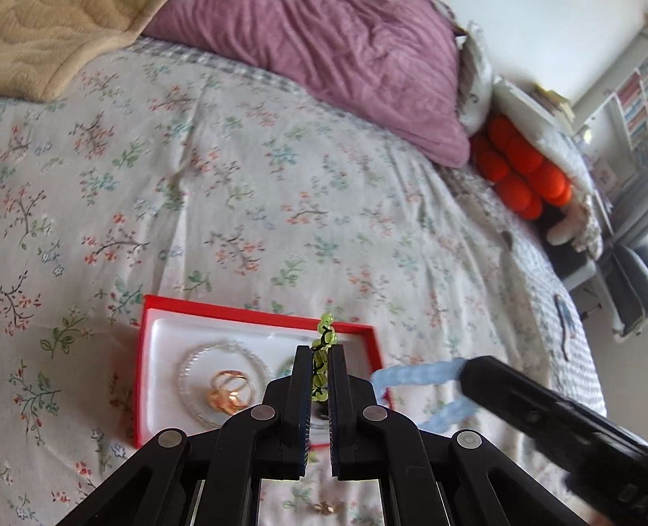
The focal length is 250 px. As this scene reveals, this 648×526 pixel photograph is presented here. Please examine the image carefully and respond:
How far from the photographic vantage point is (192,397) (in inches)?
6.28

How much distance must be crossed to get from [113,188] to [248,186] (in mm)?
148

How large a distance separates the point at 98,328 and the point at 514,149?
963mm

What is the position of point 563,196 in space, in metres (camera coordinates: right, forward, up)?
(0.742, 0.676, 0.234)

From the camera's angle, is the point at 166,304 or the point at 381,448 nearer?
the point at 381,448

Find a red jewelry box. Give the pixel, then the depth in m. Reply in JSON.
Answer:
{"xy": [250, 313], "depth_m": 0.197}

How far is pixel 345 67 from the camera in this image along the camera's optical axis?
0.487 metres

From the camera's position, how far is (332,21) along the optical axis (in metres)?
0.438

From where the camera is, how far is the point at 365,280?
34.3cm

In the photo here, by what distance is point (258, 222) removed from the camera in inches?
11.97

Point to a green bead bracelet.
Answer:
(324, 327)

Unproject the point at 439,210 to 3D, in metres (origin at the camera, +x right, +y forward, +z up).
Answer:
(0.202, 0.486, 0.109)

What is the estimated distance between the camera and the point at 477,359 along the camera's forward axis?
111 millimetres

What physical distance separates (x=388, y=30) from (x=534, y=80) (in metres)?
1.046

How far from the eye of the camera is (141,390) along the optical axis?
136 millimetres

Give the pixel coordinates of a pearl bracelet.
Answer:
(194, 358)

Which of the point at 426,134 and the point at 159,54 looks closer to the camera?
the point at 159,54

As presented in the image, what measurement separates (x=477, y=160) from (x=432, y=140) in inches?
9.84

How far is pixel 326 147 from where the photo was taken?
0.391 meters

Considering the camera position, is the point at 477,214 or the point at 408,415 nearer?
the point at 408,415
